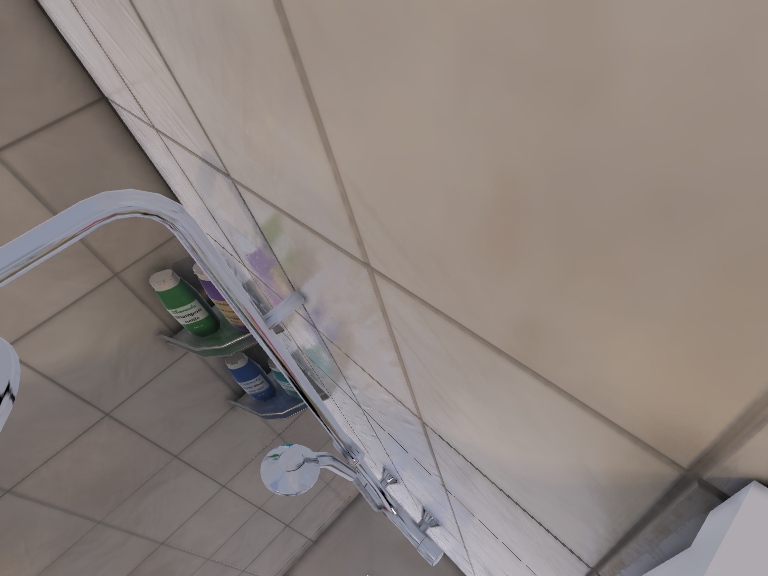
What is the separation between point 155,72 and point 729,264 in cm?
41.9

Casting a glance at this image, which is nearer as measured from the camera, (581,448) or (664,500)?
(664,500)

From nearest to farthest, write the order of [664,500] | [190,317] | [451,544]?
[664,500], [190,317], [451,544]

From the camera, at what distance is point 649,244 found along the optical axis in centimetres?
11.7

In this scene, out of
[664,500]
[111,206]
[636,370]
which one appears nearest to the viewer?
[636,370]

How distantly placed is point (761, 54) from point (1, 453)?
3.568 ft

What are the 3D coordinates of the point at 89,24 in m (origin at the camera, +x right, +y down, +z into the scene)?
(-0.294, -0.263, 0.424)

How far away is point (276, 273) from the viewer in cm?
54.2

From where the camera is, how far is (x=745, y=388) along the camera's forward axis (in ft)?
0.407

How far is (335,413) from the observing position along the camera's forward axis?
1284mm

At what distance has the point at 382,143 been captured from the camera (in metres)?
0.180

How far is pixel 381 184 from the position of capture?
20.3 centimetres

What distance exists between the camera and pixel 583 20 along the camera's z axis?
0.305 feet

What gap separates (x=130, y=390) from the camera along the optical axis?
0.894 metres

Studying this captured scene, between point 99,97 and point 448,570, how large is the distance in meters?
1.871

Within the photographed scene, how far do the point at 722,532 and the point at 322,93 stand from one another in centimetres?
22.4

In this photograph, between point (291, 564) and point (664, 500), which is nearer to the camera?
point (664, 500)

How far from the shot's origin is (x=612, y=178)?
11.2 cm

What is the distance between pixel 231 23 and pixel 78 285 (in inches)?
27.58

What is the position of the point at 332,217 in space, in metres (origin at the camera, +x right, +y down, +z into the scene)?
(-0.034, -0.046, 0.276)

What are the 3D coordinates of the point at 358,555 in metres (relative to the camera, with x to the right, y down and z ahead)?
(-0.106, 1.117, 1.774)

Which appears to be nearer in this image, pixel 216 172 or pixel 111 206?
pixel 111 206

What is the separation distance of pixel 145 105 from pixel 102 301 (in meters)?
0.447
